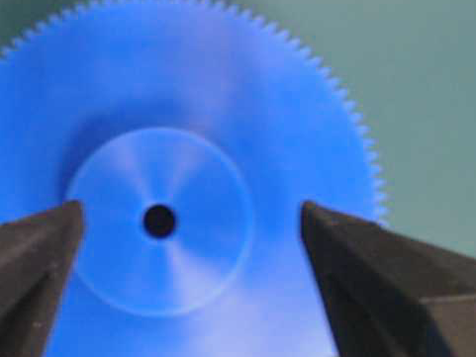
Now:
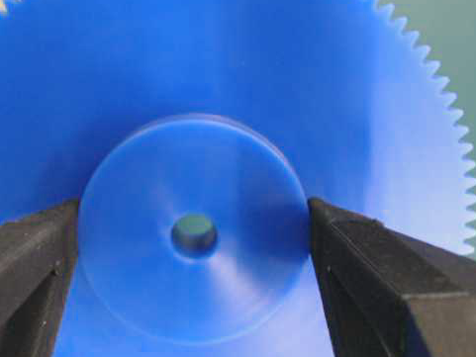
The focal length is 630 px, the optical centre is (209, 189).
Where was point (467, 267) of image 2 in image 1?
on the gripper
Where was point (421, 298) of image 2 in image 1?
on the gripper
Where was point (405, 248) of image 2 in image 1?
on the gripper
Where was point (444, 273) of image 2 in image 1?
on the gripper
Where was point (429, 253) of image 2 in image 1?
on the gripper
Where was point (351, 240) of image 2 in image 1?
on the gripper
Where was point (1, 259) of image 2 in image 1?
on the gripper
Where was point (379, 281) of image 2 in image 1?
on the gripper
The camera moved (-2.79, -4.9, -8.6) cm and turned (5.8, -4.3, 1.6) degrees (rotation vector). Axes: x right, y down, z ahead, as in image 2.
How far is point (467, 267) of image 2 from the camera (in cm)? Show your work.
In image 1: it moves with the camera, so can't triangulate
Estimated depth ≈ 10.1 cm
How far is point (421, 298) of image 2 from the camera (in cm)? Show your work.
In image 1: it moves with the camera, so can't triangulate
Estimated depth ≈ 8.8 cm
